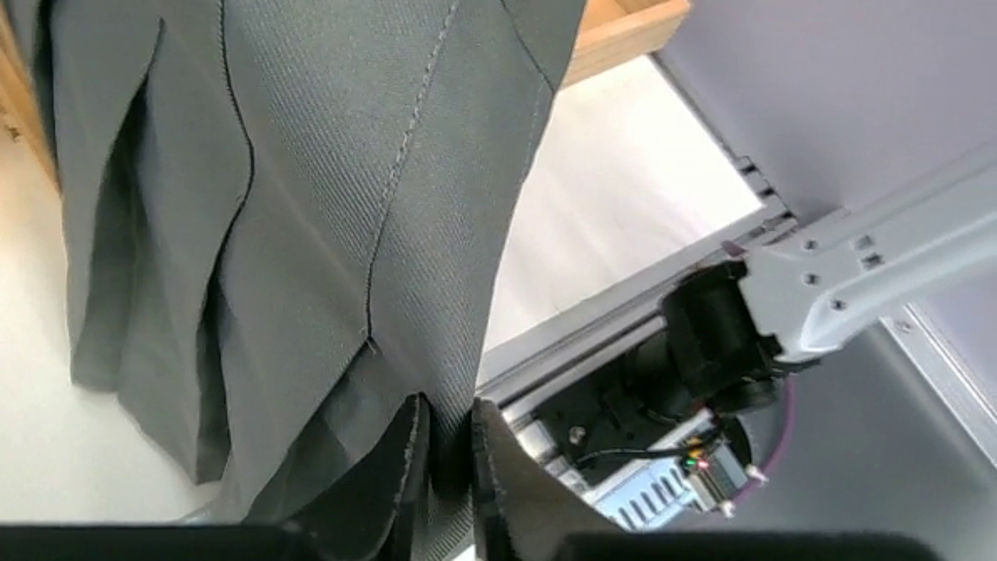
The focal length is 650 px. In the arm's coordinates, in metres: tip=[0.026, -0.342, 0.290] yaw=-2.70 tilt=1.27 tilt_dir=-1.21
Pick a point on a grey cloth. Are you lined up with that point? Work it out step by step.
Grey cloth: pixel (300, 113)
Spot straight below the gripper: (455, 420)
Gap right in the image ~ -0.042 m
Gap up in the image ~ 0.045 m
Image right, in the arm's axes = (cos(yaw), sin(yaw)) = (cos(-2.70), sin(-2.70)) = (-0.904, -0.427)
Image up, in the arm's axes = (-sin(yaw), cos(yaw)) = (0.427, -0.904)
Move = gap right * image right + gap up * image up = -0.042 * (-0.904, -0.427) + 0.045 * (0.427, -0.904) = (0.057, -0.023) m
Goal = tip + move = (0.026, -0.342) + (0.057, -0.023) = (0.083, -0.365) m
Distance to move = sqrt(0.057**2 + (-0.023)**2) = 0.061 m
Lined up (within 0.02 m)? 0.061 >= 0.02, so no
